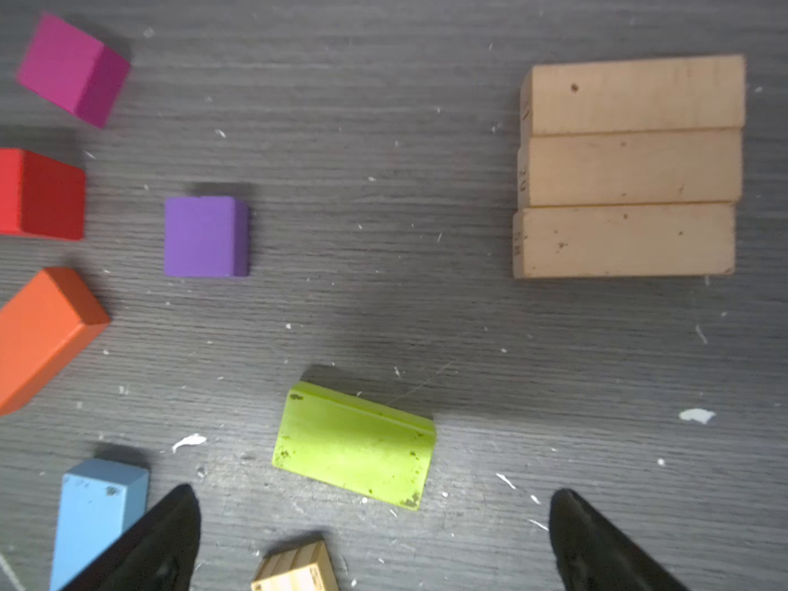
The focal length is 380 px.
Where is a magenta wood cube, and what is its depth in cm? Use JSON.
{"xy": [71, 69], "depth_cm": 15.3}
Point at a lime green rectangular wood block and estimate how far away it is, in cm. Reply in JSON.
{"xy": [354, 444], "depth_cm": 14.6}
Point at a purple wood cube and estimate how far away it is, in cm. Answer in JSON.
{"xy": [206, 236], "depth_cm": 14.9}
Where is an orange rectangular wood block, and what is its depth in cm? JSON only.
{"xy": [25, 342], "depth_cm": 15.5}
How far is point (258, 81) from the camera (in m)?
0.162
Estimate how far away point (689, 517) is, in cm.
15.0
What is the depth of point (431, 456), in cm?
14.4
